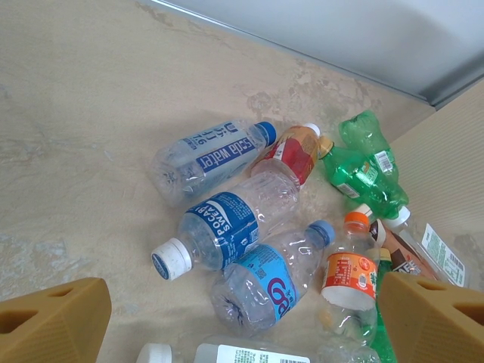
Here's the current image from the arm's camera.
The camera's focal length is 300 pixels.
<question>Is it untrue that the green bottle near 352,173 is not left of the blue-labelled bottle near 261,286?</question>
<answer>No.</answer>
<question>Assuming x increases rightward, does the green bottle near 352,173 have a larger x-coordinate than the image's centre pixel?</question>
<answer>Yes.</answer>
